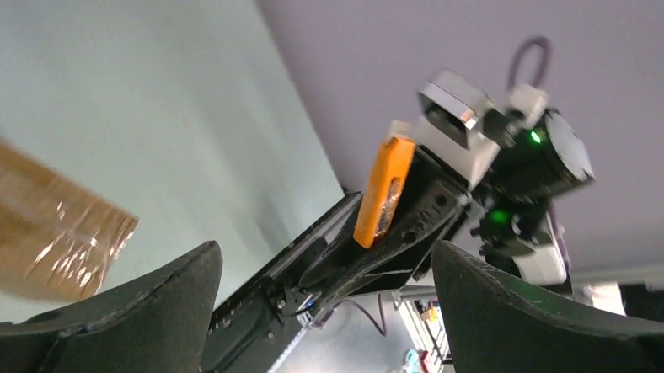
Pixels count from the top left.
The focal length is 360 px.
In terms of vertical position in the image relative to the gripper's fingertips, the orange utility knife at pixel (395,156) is further up.
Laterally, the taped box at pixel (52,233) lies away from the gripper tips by 198 mm to the left.
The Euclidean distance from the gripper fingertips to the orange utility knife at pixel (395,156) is 69 mm.
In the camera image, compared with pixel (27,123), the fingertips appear lower.
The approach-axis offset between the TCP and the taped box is 66 mm.
